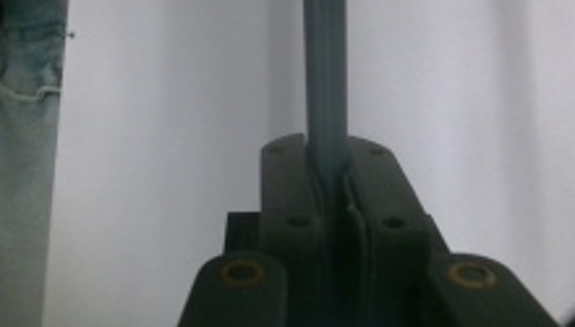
| est. distance the spot at [335, 103] to the spot at [92, 111] (centimeters) | 11.1 |
| the spot at [186, 111] distance from viewpoint (centimeters) | 17.4 |
| greater camera distance (the spot at [92, 111], the spot at [335, 103]) | spot at [92, 111] |
| line length the spot at [429, 228] to the spot at [215, 173] (centimeters) | 10.2 |
